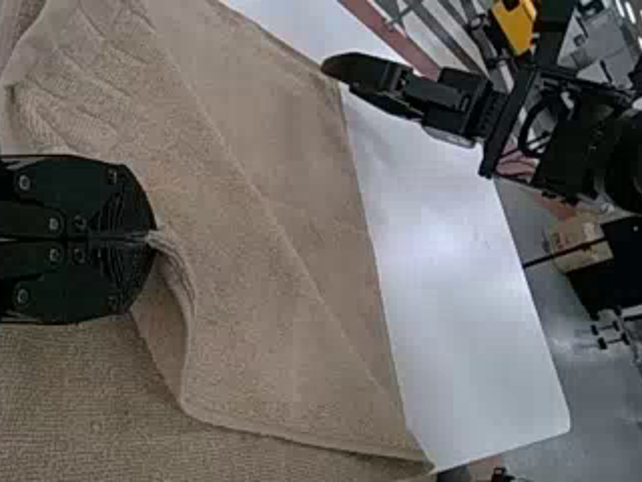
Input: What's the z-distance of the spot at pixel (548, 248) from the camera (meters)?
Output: 4.261 m
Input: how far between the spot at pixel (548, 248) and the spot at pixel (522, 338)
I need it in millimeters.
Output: 4068 mm
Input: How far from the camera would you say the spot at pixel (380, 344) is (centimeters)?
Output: 38.4 cm
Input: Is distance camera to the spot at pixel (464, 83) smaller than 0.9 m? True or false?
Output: true
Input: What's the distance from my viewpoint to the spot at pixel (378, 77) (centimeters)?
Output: 36.6 cm
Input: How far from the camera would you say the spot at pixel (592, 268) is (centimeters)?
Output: 411.6 cm
